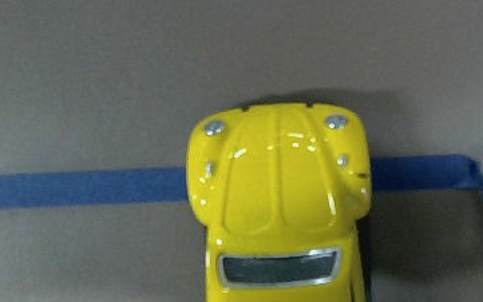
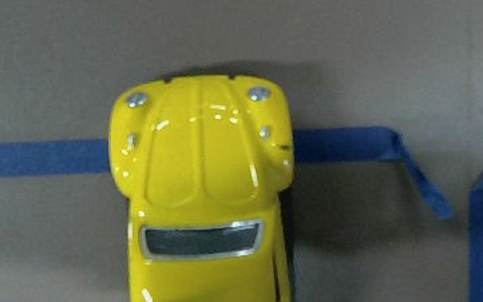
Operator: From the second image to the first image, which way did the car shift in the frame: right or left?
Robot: Right.
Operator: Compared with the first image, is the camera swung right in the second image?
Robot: Yes.
